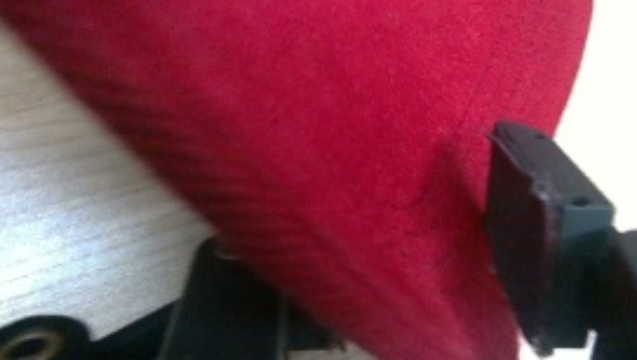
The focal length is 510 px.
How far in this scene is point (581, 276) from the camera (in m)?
0.07

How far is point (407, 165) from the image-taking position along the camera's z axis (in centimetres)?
10.3

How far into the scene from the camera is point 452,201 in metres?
0.10

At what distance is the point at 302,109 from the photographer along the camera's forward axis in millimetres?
99

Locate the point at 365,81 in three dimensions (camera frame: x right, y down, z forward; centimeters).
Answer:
(1.1, -2.2, 11.1)

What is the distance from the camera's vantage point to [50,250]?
0.370 ft

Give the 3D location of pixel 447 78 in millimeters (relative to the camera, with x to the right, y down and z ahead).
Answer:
(32, -25, 122)

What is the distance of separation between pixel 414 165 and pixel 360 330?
3.8 cm

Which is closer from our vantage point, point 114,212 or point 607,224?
point 607,224

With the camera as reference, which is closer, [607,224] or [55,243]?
[607,224]

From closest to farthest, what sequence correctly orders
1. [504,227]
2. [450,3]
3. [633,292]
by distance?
[633,292], [504,227], [450,3]

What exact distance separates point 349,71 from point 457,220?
0.04 meters

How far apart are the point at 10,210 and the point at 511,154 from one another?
0.10 meters

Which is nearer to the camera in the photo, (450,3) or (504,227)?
(504,227)

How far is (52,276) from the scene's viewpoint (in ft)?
0.36

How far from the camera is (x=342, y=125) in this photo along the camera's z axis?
10.1 cm

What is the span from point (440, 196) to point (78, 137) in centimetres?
8.2

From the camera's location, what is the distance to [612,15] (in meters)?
0.16

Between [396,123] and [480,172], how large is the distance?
0.02 m

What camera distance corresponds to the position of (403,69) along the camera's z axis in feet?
0.39

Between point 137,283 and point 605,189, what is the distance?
0.12 meters

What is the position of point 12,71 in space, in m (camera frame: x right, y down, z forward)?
(-0.071, -0.025, 0.125)

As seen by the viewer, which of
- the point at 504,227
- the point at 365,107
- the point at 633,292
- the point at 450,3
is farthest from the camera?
the point at 450,3
